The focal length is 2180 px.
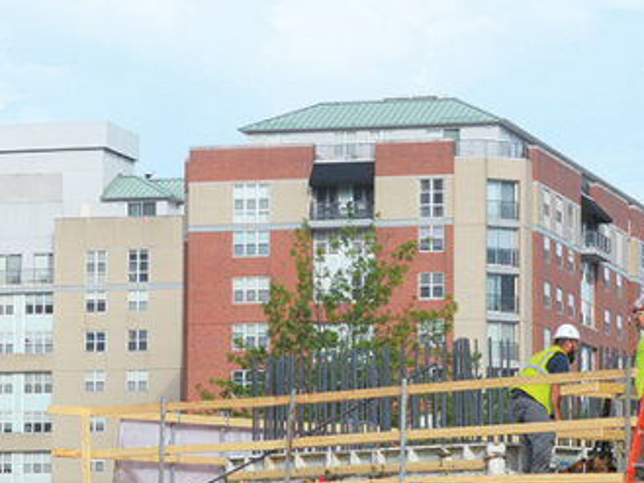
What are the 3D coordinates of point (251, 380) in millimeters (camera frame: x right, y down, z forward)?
(-1418, 2799, 43901)

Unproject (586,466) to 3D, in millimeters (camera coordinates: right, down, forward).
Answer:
(2811, 2393, 23116)

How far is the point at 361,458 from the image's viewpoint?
24.5m

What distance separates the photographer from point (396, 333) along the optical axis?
144ft

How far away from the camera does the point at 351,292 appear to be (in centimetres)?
4419

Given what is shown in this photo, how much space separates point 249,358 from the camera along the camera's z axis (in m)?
42.7

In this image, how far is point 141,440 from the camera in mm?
26373

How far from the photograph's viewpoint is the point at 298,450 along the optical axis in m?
24.6

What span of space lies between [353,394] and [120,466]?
375 cm

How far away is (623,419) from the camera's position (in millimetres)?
20756

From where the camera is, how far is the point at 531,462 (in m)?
22.7

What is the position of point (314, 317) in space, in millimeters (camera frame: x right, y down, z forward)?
(-165, 1621, 46294)

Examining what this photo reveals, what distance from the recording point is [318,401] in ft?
78.5
